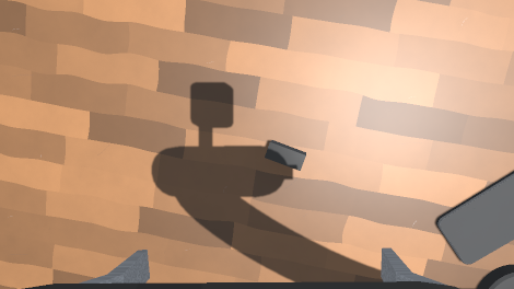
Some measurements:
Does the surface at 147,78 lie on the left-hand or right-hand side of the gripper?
Left.
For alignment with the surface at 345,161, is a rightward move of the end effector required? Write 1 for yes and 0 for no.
1
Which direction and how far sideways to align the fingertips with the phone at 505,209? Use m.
Right: 0.257 metres.
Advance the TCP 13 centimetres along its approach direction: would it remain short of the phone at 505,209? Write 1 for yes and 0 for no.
1
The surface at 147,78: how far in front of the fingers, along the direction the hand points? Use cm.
Approx. 26.0 centimetres.
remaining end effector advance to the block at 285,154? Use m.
Approx. 0.229 metres.
